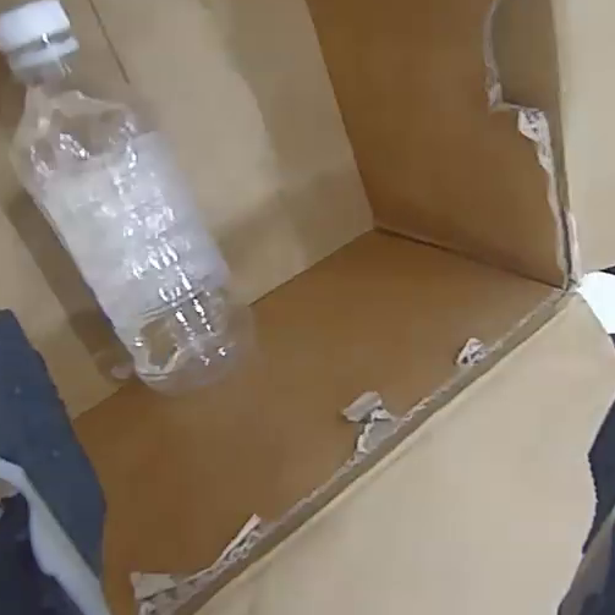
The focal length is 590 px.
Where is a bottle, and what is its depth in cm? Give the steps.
Pixel: (100, 171)
Endpoints: (3, 14), (219, 373)
Apparent span = sqrt((219 - 3)^2 + (373 - 14)^2) = 419 px
Physical span ≈ 18.4 cm
Distance from the camera = focal length * physical span / apparent span = 590 * 18.4 / 419 = 25.9 cm
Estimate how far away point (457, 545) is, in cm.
24.2
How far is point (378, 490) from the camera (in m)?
0.239
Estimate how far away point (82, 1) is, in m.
0.267
